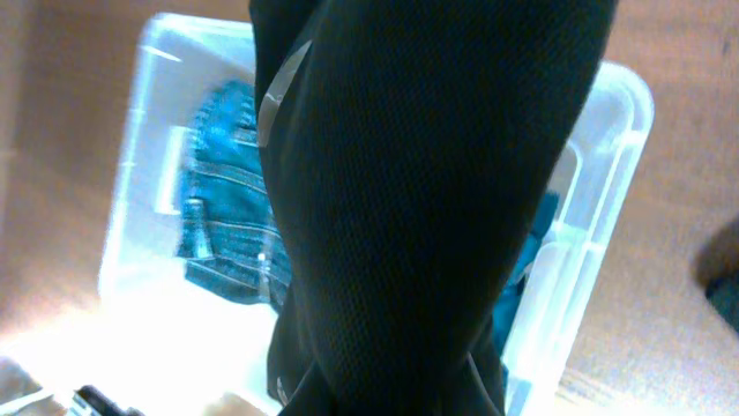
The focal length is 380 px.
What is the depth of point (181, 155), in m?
0.375
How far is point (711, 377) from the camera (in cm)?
27.1
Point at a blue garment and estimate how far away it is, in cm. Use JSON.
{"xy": [232, 249], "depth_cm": 34.7}
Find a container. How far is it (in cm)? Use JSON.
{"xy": [199, 354], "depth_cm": 49.6}
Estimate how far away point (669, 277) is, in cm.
28.2
